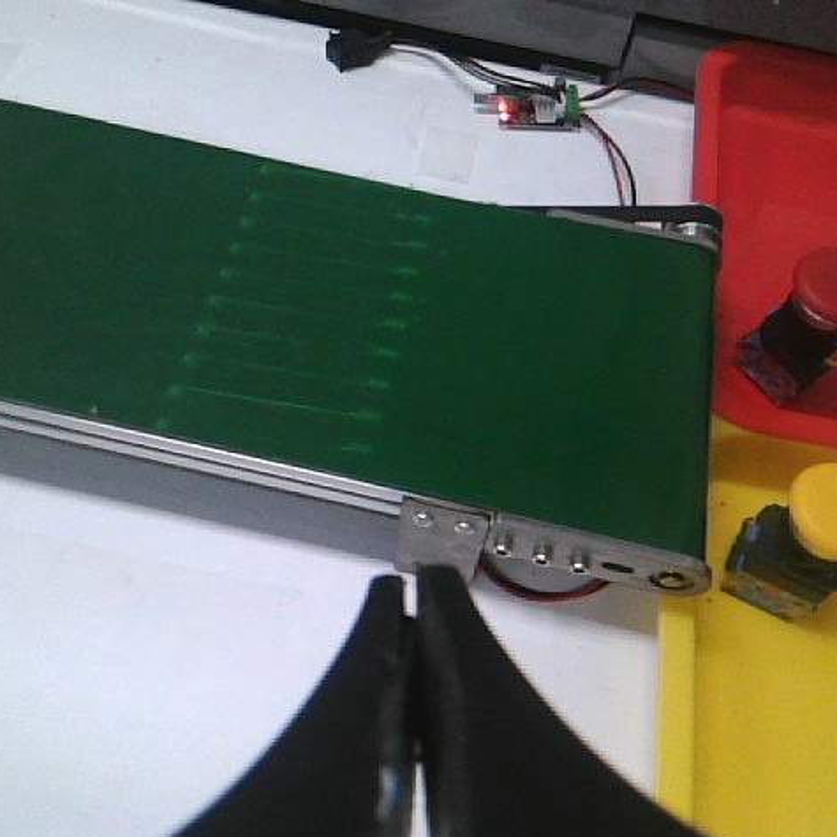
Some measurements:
the green conveyor belt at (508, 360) sideways distance from gripper = right by 1.4 inches
the yellow tray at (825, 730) side relative to gripper (left/right) = right
Gripper-view vertical move to the yellow tray = down
TCP to the yellow tray along tool axis = 7.2 inches
end effector to the green conveyor belt axial = 9.2 inches
